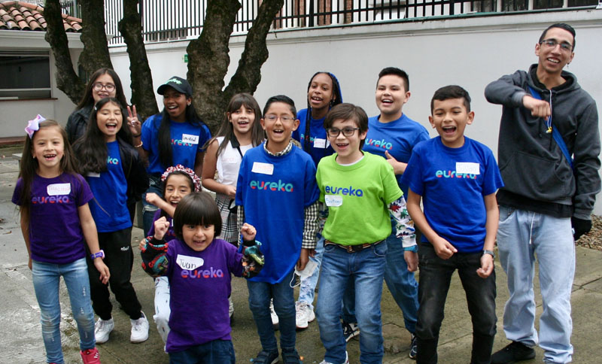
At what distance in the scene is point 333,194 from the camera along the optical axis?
11.6ft

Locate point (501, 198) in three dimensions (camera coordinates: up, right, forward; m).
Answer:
(-0.11, 1.28, 3.80)

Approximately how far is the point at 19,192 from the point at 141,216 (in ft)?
12.4

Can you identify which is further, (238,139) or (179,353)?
(238,139)

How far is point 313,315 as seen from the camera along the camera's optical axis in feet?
15.1

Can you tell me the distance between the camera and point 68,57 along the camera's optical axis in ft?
27.7

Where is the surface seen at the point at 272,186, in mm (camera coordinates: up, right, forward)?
(-30, -179, 3682)

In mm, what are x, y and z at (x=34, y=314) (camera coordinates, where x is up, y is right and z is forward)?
(-1070, -2149, 4801)

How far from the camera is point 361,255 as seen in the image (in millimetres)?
3498

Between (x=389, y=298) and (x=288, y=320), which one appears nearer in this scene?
(x=288, y=320)

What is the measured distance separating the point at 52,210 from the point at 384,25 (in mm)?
6049

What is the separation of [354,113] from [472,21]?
4531 mm

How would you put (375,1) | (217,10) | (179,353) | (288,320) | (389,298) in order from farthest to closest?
(375,1)
(217,10)
(389,298)
(288,320)
(179,353)

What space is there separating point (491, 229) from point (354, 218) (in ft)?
2.56

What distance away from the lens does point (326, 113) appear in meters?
4.44

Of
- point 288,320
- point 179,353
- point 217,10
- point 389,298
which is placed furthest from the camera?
point 217,10

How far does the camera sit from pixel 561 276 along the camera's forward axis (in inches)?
140

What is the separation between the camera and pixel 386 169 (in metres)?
3.52

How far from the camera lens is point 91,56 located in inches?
321

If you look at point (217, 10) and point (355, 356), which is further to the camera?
point (217, 10)

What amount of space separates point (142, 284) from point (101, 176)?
1709mm

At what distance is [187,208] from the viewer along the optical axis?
3137 mm

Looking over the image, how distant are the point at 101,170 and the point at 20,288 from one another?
2.09 metres
